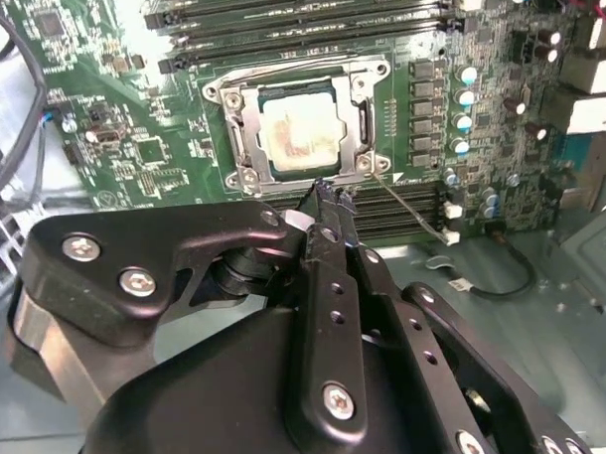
From the viewpoint of this photo, the spot at column 240, row 107 is 219 millimeters away.
The spot at column 553, row 293 appears at a camera distance of 222 millimeters.
Comparing the spot at column 406, row 244 and the spot at column 604, row 234, the more distant object is the spot at column 406, row 244.
Seen from the camera, the spot at column 514, row 332 lies at a depth of 208 millimeters.
In this image, the depth of the spot at column 283, row 137 is roughly 224 millimeters.
